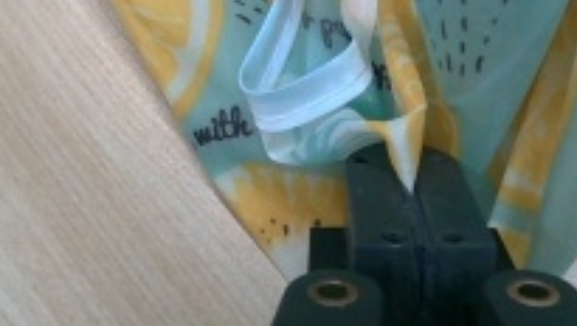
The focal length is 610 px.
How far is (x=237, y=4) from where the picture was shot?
0.109m

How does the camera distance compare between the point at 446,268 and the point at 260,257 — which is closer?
the point at 446,268

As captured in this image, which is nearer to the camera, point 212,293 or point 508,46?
point 508,46

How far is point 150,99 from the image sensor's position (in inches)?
4.73

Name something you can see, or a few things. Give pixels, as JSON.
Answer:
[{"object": "cloth", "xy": [479, 1]}]

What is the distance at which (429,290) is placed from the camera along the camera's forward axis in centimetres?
7.8

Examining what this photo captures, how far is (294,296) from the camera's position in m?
0.072

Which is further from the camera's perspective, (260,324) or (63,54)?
(63,54)

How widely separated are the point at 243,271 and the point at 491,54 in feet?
0.189

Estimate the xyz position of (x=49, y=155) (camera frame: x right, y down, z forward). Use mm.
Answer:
(-46, -1, 124)

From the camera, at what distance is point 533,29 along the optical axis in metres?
0.089

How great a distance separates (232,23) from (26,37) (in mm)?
51

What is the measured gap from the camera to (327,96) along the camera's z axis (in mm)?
97

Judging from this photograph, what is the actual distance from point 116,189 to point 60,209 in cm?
1.1

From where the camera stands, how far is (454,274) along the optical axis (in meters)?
0.077

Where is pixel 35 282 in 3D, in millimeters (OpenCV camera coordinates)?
(-46, 22, 117)

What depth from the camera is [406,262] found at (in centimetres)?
7.8

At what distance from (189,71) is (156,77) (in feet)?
0.033
